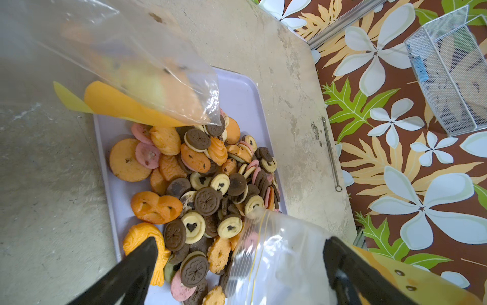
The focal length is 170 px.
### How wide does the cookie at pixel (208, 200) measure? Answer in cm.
2.9 cm.

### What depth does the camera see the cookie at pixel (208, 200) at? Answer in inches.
7.8 in.

